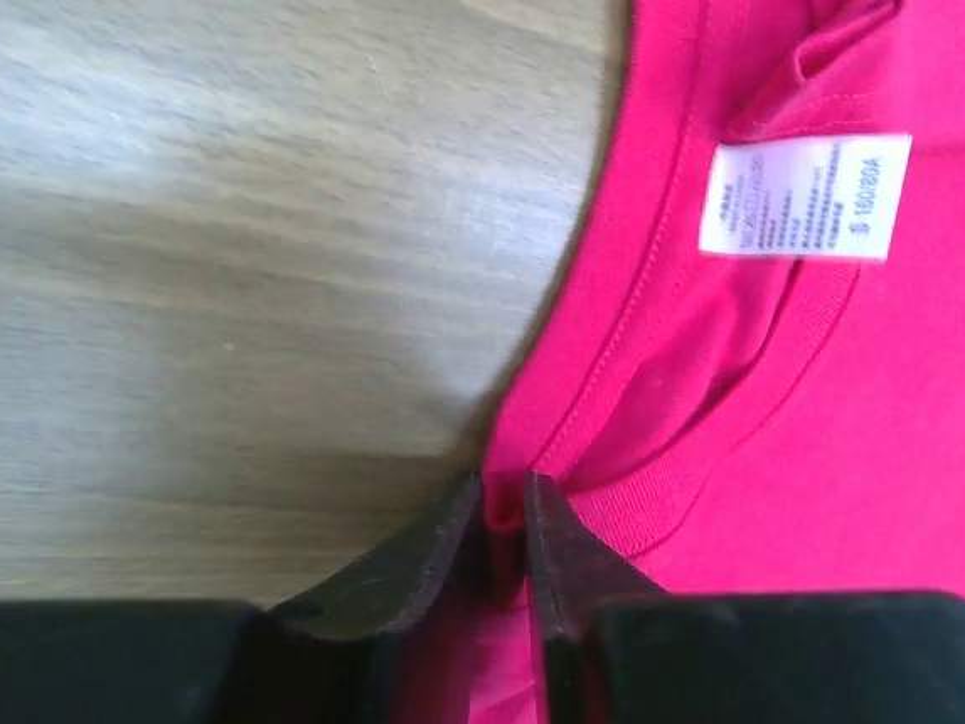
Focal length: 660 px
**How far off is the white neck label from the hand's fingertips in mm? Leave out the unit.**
90

